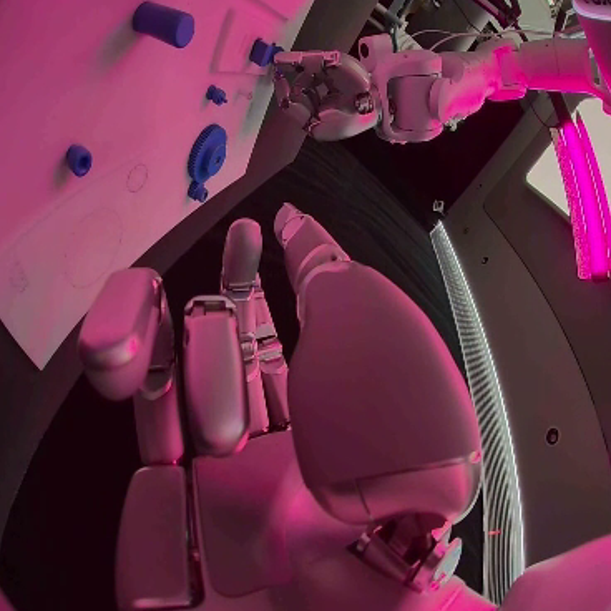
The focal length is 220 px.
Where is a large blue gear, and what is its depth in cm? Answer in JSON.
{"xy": [208, 153], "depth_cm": 22.0}
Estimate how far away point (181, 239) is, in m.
0.319
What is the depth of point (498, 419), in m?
1.084
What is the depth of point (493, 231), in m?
1.747
